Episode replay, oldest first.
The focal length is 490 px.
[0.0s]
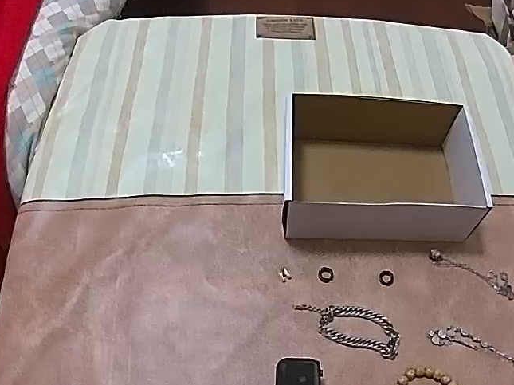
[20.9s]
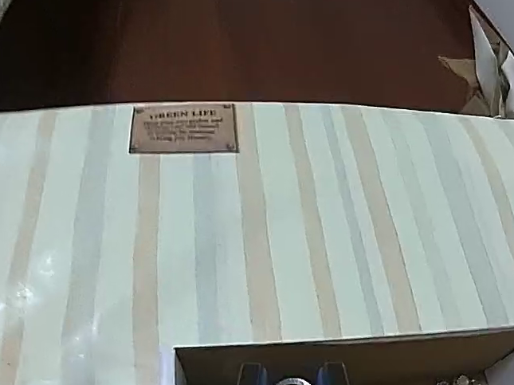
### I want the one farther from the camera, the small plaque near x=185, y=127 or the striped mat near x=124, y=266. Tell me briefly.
the small plaque

